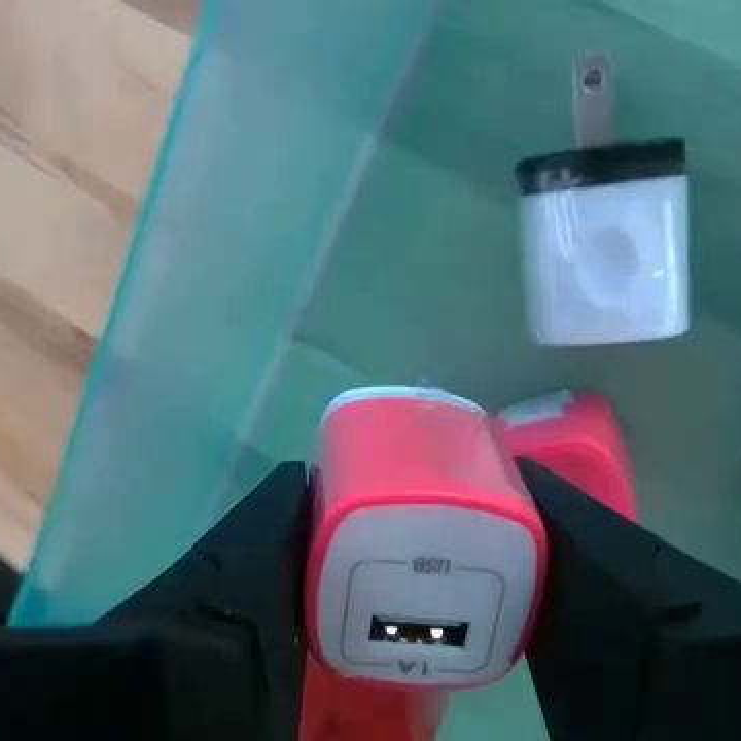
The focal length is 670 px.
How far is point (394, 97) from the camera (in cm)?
15.3
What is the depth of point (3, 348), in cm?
21.9
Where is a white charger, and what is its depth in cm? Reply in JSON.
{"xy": [606, 239], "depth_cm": 11.5}
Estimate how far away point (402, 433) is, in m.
0.092
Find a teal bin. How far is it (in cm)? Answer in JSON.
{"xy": [239, 248], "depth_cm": 17.8}
